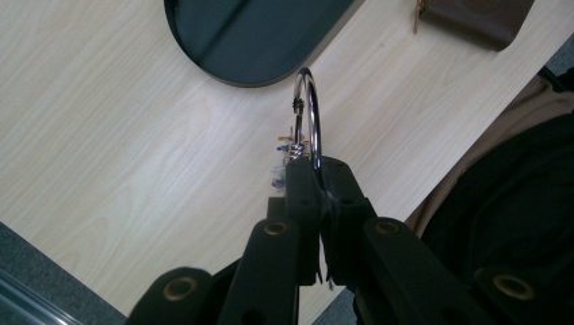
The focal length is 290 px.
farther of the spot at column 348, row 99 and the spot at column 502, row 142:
The spot at column 502, row 142.
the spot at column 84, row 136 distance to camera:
0.303m.
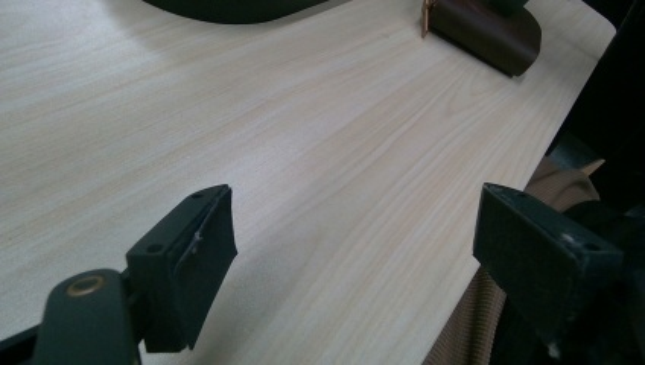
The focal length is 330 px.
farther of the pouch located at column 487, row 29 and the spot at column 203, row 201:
The pouch located at column 487, row 29.
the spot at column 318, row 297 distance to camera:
0.143m.
